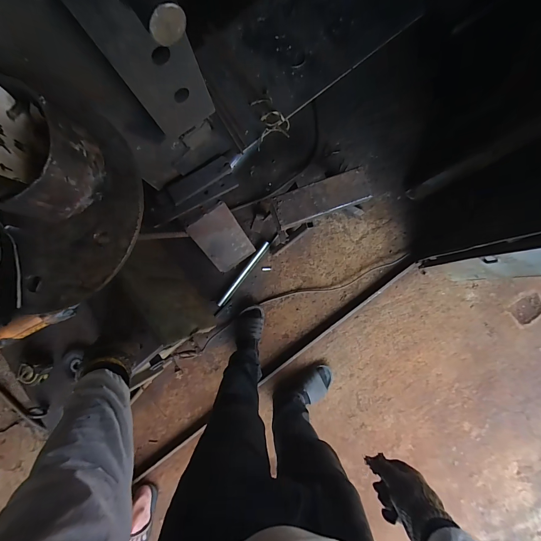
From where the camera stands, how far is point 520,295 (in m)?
1.186

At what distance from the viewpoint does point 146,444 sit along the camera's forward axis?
1.156m

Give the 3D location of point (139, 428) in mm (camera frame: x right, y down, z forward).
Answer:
(-507, 612, 1146)

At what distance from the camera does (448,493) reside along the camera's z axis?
1255 mm

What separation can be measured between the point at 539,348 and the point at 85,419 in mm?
1550

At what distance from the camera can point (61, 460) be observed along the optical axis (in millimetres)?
300

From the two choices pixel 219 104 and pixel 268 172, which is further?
pixel 268 172

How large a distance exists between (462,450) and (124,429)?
140.0 centimetres

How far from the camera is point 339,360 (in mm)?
1168

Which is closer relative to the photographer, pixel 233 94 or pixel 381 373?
pixel 233 94

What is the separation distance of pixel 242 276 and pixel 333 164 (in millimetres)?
597

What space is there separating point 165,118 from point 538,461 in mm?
1832

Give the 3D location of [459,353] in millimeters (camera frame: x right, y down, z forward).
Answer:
(736, 324, 1187)

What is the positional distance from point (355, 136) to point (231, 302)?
833 mm

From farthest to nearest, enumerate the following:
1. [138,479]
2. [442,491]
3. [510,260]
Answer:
[442,491]
[138,479]
[510,260]

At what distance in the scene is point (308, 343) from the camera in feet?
3.802

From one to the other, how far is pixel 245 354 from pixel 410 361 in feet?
2.128

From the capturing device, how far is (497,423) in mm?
1238

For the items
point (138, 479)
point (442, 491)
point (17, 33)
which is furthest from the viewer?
point (442, 491)

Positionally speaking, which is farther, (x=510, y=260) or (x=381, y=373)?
(x=381, y=373)

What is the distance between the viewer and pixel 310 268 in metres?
1.176

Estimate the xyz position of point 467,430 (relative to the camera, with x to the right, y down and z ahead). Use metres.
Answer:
(0.796, 0.648, 1.238)

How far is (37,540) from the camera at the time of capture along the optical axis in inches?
7.89
